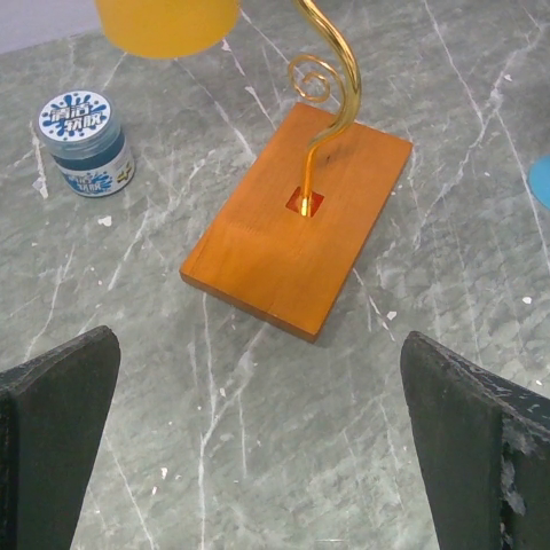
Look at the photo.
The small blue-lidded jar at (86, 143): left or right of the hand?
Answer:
The lateral correction needed for the small blue-lidded jar at (86, 143) is to the left.
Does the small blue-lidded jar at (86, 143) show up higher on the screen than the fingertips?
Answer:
Yes.
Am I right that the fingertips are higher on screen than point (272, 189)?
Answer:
No.
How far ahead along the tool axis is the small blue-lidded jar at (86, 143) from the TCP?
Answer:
The approach-axis offset between the TCP and the small blue-lidded jar at (86, 143) is 25.1 cm.
